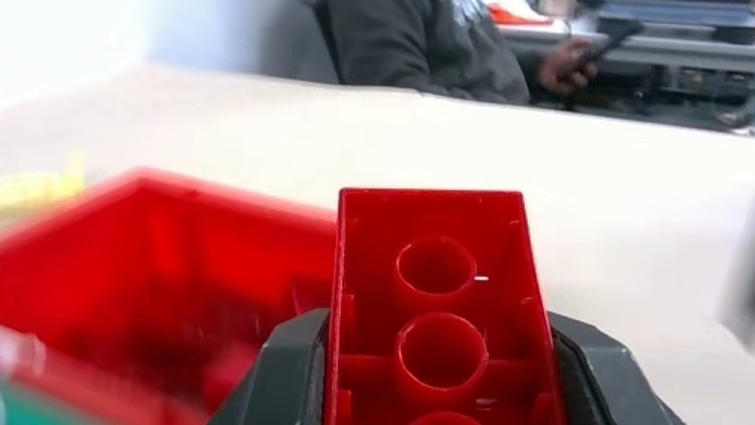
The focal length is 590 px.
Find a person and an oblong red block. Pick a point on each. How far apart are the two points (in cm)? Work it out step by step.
Person: pixel (423, 21), depth ≈ 95.5 cm
Oblong red block: pixel (447, 397), depth ≈ 8.2 cm
Offset in the image plane ≈ 45.6 cm
Depth offset = 95.5 - 8.2 = 87.3 cm
Straight-line distance = sqrt(offset in the image plane^2 + depth offset^2) = sqrt(45.6^2 + 87.3^2) = 98.5 cm
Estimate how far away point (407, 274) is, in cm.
9.9
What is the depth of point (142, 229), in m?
0.267
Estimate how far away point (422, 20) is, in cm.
95.5
